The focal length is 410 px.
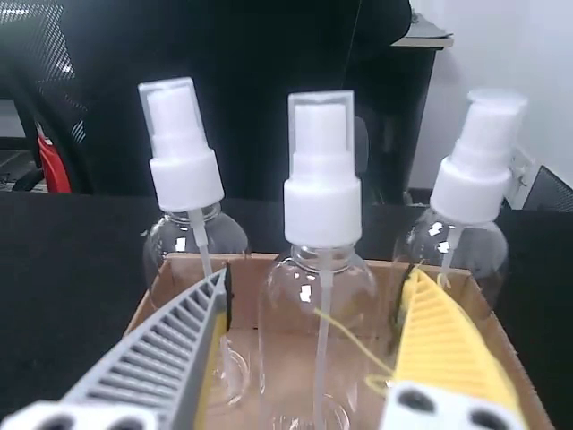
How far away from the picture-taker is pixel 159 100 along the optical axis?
12.5 centimetres

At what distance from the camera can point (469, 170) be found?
0.125 meters

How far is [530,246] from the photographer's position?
1.030 feet

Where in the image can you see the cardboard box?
(157, 300)

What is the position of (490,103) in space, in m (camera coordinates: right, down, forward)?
(0.062, -0.031, 0.118)

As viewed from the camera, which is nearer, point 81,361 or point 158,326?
point 158,326

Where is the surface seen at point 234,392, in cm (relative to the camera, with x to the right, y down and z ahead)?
(-2.1, 9.0, 20.0)

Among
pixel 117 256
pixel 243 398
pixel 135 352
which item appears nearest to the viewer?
pixel 135 352

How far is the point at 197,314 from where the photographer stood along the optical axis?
0.324 feet

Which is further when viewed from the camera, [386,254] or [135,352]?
[386,254]

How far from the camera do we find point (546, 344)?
234mm

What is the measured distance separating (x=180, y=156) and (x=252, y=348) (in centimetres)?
12.9

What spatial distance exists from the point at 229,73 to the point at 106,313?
26.3cm

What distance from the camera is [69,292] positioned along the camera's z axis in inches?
10.31

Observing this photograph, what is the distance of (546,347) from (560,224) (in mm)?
152

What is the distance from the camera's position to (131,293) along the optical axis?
0.262 metres

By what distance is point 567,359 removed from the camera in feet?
0.738

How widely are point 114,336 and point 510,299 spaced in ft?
0.808
